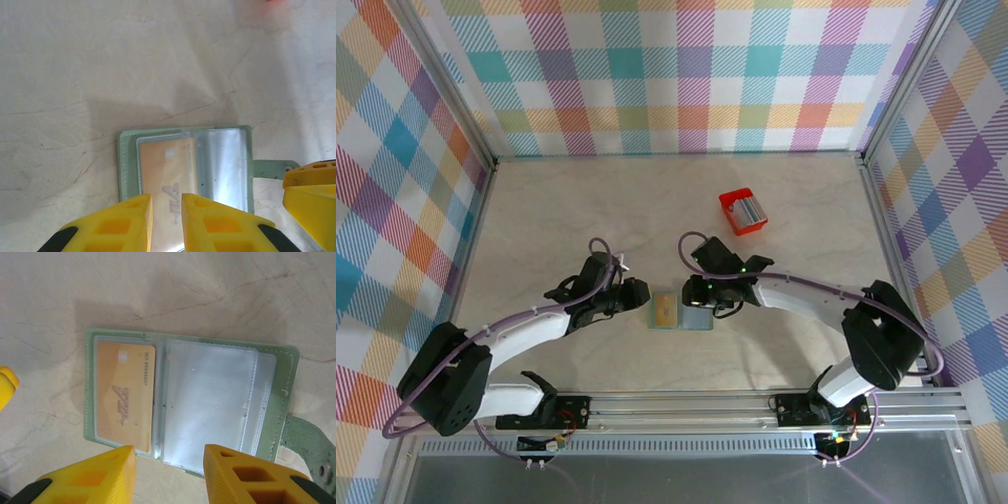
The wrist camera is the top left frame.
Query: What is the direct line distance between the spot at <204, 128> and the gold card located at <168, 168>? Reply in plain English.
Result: roughly 5.8 centimetres
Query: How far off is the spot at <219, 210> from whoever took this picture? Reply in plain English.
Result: The camera is 7.2 centimetres from the spot at <219, 210>.
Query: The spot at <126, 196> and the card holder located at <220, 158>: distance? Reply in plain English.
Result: Somewhere around 9.7 centimetres.
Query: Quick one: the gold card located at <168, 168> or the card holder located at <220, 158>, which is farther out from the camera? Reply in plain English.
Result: The card holder.
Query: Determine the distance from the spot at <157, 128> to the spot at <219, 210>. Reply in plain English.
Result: I'd say 10.3 centimetres.
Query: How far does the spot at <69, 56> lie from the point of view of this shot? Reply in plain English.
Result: Somewhere near 13.1 centimetres.
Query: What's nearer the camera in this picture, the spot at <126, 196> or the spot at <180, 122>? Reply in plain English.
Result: The spot at <126, 196>, it seems.
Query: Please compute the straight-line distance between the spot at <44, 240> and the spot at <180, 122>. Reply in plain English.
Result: About 12.6 centimetres.
